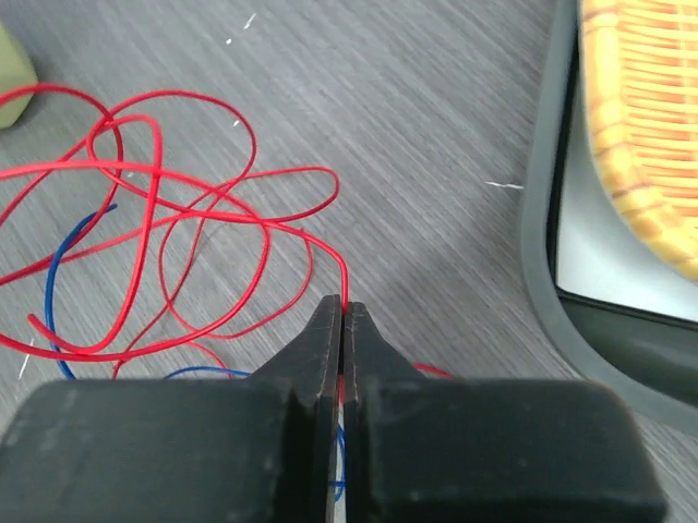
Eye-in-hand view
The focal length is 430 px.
Roughly how far is the point at column 317, row 459 from the point at column 167, row 291 in the actual scene?
[1] 133 mm
[2] 328 mm
[3] 516 mm
[4] 209 mm
[4] 209 mm
Roughly how far is the point at column 434, row 90 from the point at column 337, row 361 in the actual scene?
[1] 184 mm
[2] 104 mm
[3] 58 mm
[1] 184 mm
Roughly how far is the point at column 443, row 202 from the point at column 537, row 363 in the actual scene?
[1] 146 mm
[2] 90 mm
[2] 90 mm
Which one is more distant from the lens: the point at column 434, row 90 or the point at column 337, row 361?
[1] the point at column 434, row 90
[2] the point at column 337, row 361
[1] the point at column 434, row 90
Is the point at column 167, row 291 or is the point at column 537, row 363 the farther one from the camera?
[1] the point at column 537, row 363
[2] the point at column 167, row 291
[2] the point at column 167, row 291
The point at column 317, row 459 vs the point at column 421, row 209: is the first one nearer the camera?
[1] No
[2] Yes
[2] Yes
Report the depth value at the point at column 443, row 202.
[1] 101 mm
[2] 219 mm
[3] 475 mm
[4] 1031 mm
[2] 219 mm
